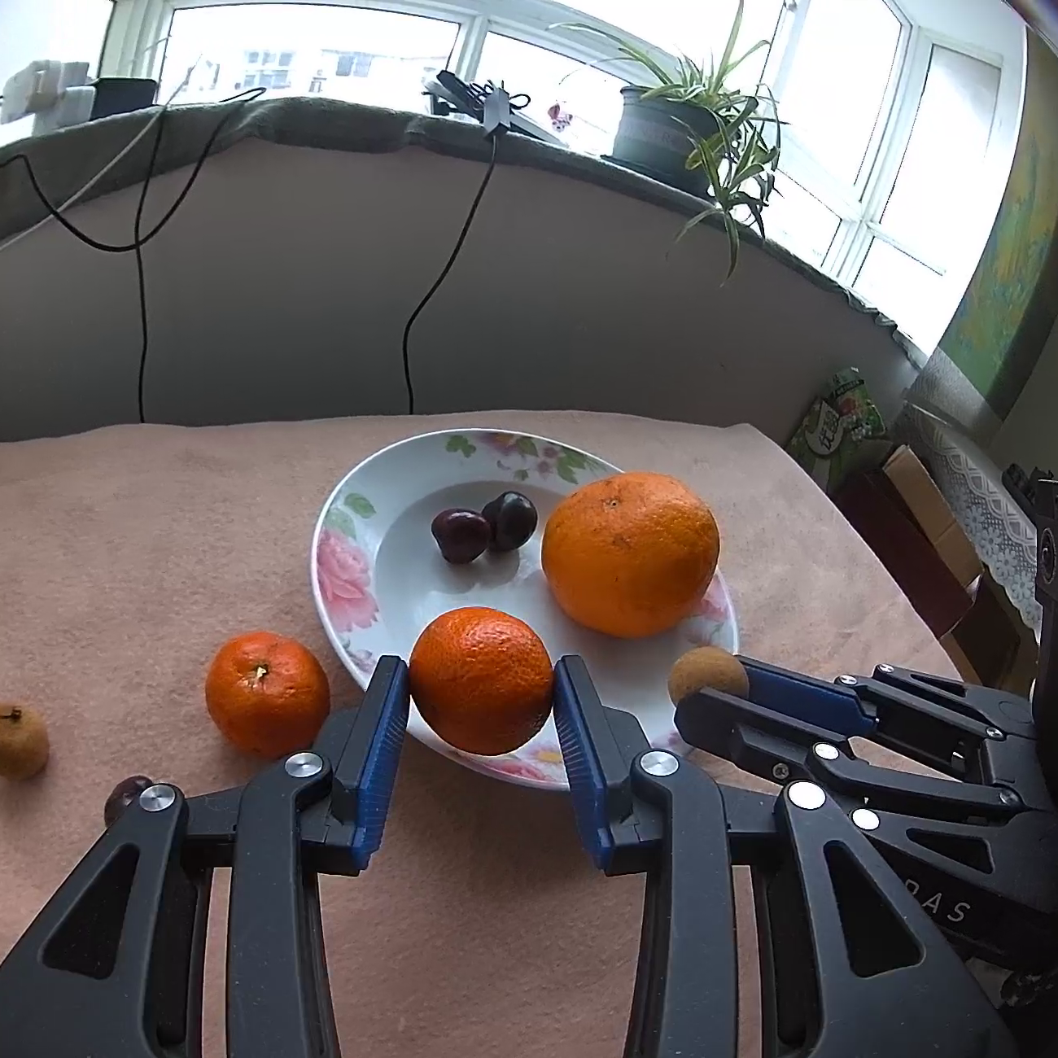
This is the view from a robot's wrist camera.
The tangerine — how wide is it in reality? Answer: 0.034 metres.
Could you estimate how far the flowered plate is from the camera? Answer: 0.181 metres.
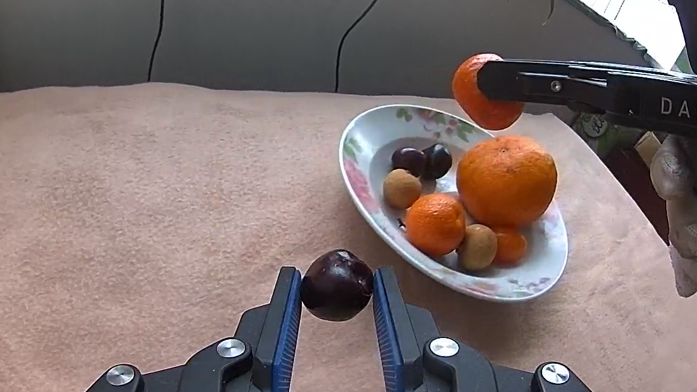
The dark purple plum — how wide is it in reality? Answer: 0.022 metres.
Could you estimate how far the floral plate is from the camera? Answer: 0.249 metres.
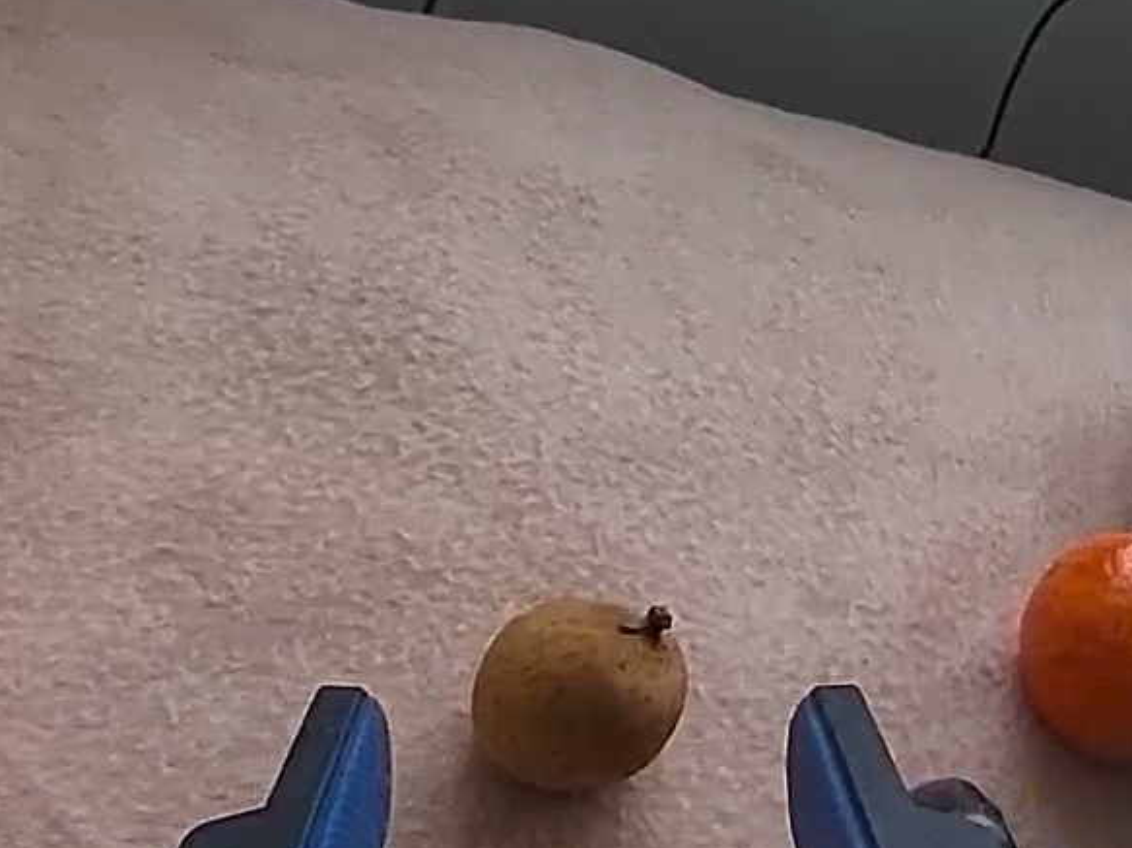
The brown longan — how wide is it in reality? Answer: 0.029 metres.
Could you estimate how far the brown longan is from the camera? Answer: 0.152 metres.
